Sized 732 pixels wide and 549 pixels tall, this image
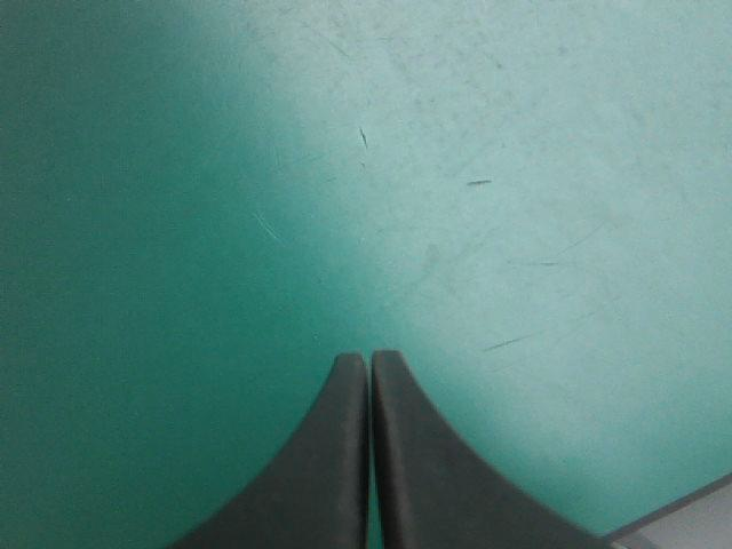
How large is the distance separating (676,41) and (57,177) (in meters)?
0.256

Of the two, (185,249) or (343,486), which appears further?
(185,249)

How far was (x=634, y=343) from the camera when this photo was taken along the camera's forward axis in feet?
0.642

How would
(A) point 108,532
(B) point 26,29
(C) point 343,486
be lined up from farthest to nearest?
(B) point 26,29 → (A) point 108,532 → (C) point 343,486

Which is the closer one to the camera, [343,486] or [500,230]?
[343,486]

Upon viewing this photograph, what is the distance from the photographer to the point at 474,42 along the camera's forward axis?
9.11 inches

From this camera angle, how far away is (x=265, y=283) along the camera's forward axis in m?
0.218

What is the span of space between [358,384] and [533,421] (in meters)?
0.117

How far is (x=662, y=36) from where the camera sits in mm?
222

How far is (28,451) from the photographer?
0.711 ft

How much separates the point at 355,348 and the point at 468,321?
42 millimetres

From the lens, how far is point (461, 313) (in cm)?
20.6

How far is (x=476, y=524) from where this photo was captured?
0.061 m

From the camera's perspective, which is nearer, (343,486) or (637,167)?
(343,486)

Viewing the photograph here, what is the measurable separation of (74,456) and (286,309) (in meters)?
0.095

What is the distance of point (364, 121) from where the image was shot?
0.228 meters

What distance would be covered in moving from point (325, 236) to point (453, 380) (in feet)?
0.236

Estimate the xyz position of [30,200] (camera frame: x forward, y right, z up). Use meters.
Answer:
(0.241, -0.140, 0.019)

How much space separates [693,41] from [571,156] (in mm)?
66

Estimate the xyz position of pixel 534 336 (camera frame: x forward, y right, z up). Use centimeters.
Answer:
(20.0, 6.1, -3.2)

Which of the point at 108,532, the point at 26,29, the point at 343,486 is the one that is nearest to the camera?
the point at 343,486

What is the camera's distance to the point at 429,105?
0.227 meters

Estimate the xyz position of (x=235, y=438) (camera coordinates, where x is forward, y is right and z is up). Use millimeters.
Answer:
(206, -46, -70)
